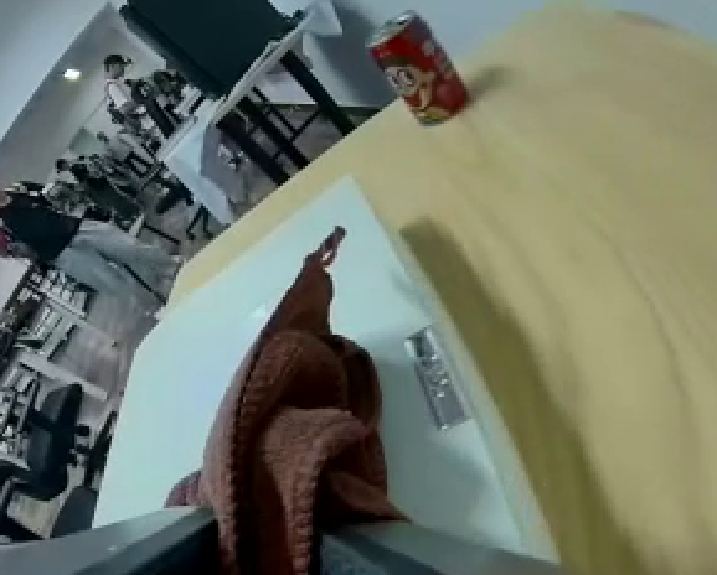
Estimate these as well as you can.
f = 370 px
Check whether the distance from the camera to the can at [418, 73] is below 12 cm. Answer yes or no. No.
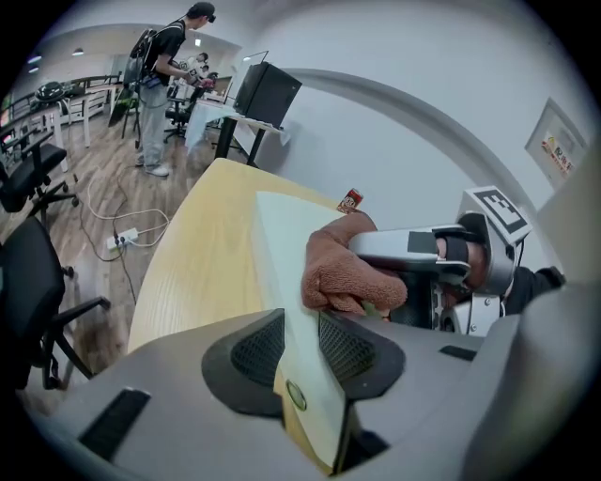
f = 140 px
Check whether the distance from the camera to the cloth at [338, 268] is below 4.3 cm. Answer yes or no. No.
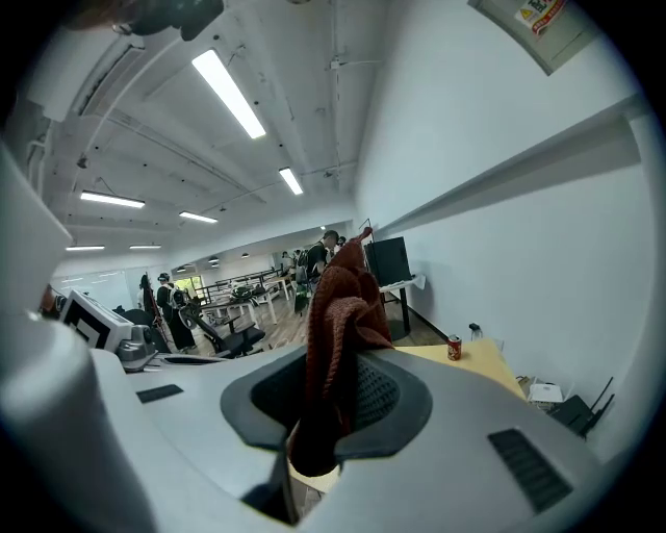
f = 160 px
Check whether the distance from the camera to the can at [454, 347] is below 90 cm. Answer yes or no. Yes.
